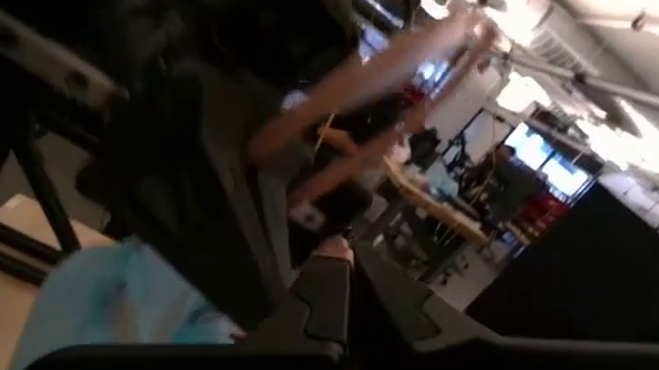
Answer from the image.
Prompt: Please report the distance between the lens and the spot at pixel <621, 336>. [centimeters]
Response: approx. 171.7 cm

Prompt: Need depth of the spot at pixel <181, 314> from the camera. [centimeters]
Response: approx. 15.4 cm

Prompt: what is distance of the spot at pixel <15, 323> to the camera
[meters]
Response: approx. 0.593 m

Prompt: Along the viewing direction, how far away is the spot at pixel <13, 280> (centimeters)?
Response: approx. 64.6 cm

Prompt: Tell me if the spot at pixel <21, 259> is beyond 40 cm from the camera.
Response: yep

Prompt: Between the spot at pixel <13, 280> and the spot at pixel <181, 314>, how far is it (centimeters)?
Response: approx. 67.9 cm

